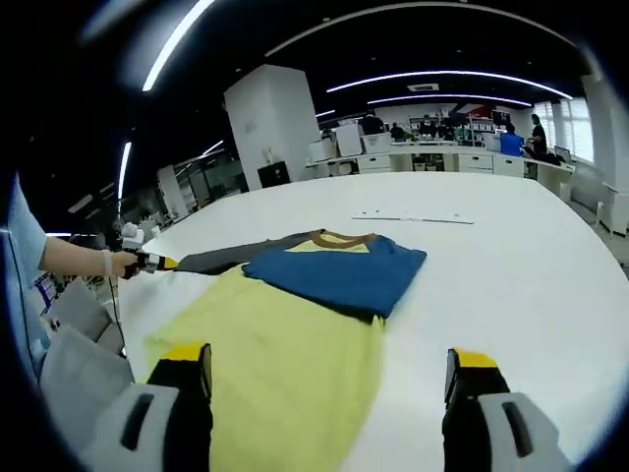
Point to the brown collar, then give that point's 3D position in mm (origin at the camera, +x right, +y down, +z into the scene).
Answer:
(340,238), at (30, -26, 413)

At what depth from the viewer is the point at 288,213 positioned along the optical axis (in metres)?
0.666

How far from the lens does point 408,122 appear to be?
15.255 feet

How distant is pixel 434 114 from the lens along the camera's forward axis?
418.8 centimetres

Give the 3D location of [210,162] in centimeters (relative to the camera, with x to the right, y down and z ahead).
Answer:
(-308.6, -238.5, 460.4)

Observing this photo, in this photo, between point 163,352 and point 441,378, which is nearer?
point 441,378

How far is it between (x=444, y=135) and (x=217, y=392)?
591.8 centimetres

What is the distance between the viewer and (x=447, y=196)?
0.518m

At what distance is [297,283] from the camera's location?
0.996ft

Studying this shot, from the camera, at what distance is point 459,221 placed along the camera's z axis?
376mm

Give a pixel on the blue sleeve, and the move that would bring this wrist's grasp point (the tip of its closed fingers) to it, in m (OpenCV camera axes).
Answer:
(340,271), offset (0.011, -0.025, 0.176)

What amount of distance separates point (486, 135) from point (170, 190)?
680.2 cm

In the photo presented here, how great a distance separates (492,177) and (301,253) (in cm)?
83.2

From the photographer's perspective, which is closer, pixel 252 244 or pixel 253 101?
pixel 252 244

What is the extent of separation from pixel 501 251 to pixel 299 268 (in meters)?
0.353

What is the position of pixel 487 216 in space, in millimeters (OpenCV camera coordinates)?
(372, -79, 365)

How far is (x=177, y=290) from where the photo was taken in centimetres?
38.9

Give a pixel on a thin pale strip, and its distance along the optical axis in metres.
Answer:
(414, 217), 0.437 metres

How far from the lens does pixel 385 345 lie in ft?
0.642

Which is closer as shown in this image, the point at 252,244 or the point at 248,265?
the point at 248,265

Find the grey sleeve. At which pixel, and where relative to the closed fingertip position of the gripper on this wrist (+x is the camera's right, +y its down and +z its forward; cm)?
(222,259), offset (-26.6, -3.6, 34.2)
